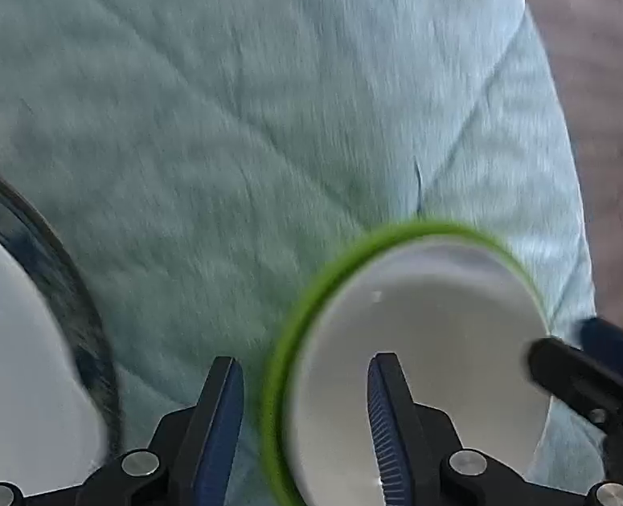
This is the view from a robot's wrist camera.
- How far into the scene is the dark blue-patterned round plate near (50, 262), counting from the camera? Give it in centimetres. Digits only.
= 13.7
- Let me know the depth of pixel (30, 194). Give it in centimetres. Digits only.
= 14.6
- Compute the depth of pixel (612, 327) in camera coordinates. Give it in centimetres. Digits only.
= 16.3
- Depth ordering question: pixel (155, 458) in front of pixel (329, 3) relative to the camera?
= yes
